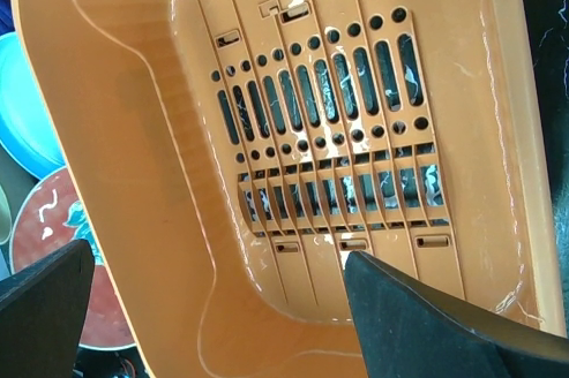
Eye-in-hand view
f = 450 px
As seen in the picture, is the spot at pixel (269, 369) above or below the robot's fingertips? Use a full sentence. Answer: In the picture, the spot at pixel (269, 369) is below the robot's fingertips.
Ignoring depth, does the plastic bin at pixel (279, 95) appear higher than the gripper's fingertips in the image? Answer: Yes.
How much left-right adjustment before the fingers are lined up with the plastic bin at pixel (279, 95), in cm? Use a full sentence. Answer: Centering the tool tip on the plastic bin at pixel (279, 95) calls for a sideways translation of 5.3 cm right.
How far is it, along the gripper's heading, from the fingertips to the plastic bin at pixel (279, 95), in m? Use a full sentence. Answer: Ignoring sideways offset, the plastic bin at pixel (279, 95) is ahead of the fingertips along the gripper's axis by 0.228 m.
